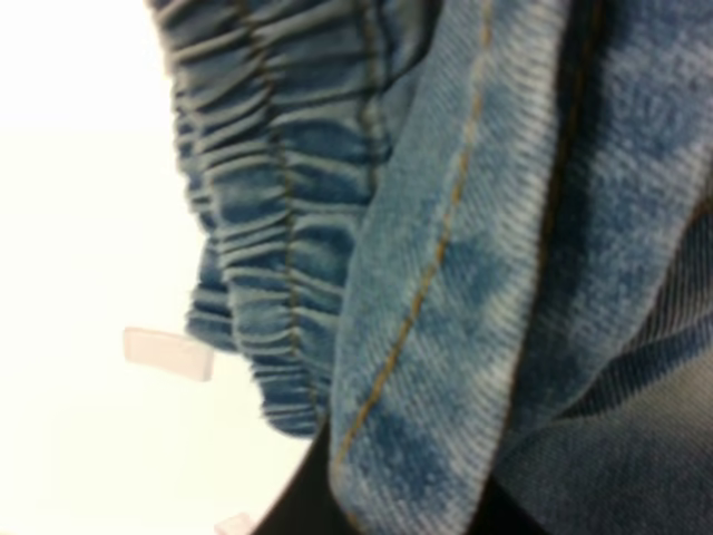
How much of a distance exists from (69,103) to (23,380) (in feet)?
0.351

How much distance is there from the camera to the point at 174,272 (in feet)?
0.721

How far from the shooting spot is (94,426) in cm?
25.0

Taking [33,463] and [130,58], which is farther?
[33,463]

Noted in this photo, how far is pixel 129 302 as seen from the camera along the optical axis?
228 mm

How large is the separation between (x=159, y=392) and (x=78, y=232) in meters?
0.061

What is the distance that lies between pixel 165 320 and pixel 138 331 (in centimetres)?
1.2

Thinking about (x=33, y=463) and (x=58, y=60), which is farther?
(x=33, y=463)

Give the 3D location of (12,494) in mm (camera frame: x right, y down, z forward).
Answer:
(-138, 91, 273)

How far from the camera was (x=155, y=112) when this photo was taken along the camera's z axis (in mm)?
203

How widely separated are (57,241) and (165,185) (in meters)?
0.048

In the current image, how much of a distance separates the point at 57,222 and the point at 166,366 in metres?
0.059

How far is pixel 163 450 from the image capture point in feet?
0.807

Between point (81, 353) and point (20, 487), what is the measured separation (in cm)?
7.4

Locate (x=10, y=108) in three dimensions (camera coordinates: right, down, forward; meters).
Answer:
(-0.110, -0.050, 0.215)

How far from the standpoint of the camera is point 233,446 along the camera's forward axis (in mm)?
236

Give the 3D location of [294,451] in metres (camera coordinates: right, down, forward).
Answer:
(-0.022, 0.062, 0.230)

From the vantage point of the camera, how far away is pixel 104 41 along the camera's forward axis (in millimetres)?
200

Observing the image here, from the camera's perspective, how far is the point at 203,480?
0.804 feet

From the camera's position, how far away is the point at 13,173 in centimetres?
22.3
